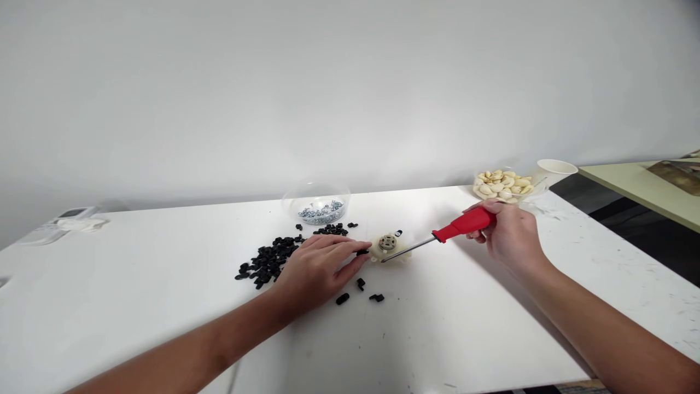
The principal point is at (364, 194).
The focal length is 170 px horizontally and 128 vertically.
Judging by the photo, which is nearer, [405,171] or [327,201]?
[327,201]

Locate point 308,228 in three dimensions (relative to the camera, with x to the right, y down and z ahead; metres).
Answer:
(-0.115, 0.092, 0.355)

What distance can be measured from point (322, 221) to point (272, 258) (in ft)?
0.393

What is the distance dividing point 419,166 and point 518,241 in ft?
1.079

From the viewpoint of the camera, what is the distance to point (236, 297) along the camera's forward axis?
255 mm

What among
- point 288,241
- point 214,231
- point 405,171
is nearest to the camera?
point 288,241

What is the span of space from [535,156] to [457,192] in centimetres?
33.9

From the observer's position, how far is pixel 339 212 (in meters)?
0.373

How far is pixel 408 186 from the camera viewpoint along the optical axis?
0.518 metres

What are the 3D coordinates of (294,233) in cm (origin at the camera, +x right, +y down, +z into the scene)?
(-14.1, 10.1, 34.4)

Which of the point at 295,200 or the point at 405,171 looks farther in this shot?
the point at 405,171

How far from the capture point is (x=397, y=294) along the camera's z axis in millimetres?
255

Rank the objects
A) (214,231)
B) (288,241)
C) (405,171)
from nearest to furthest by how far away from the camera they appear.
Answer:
(288,241) → (214,231) → (405,171)

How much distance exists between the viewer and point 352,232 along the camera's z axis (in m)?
0.346

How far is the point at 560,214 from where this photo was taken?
36.5cm

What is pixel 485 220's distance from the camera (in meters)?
0.239

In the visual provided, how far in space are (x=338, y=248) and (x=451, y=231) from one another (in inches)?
6.45

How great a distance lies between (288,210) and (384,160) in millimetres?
290

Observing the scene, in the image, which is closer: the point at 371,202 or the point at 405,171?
the point at 371,202

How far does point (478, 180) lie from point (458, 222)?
0.704 feet

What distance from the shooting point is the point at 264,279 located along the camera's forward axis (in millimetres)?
277

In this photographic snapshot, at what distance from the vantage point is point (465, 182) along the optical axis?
0.551 meters

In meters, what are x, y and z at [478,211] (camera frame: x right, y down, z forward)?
(0.166, 0.031, 0.249)
